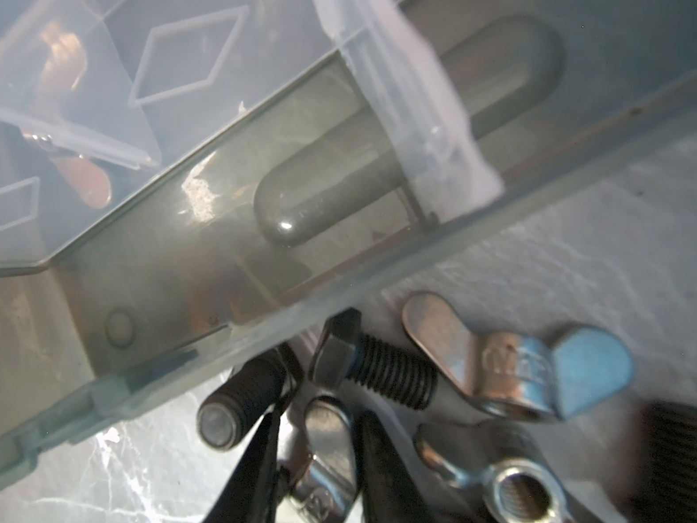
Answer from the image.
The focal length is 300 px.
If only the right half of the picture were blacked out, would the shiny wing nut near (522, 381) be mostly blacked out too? Yes
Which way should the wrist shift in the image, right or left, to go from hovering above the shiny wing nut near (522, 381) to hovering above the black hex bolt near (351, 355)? Left
